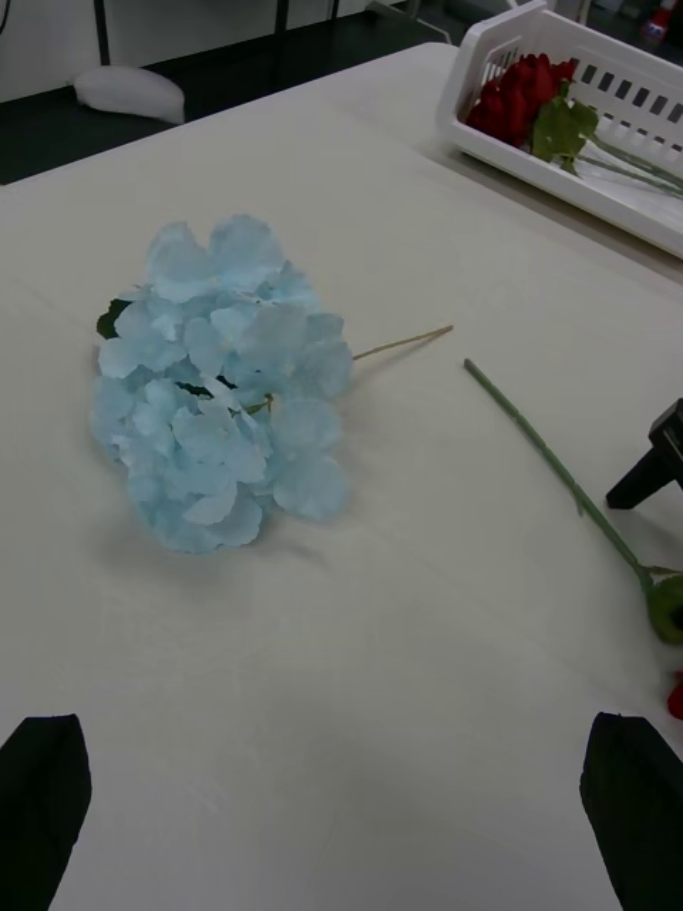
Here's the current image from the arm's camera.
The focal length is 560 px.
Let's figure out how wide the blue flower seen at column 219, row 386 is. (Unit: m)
0.142 meters.
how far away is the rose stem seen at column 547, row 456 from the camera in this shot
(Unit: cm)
39.6 centimeters.
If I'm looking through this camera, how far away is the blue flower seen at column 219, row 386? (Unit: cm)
26.0 centimeters.
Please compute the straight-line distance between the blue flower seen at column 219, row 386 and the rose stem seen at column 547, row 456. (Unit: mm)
247 millimeters.
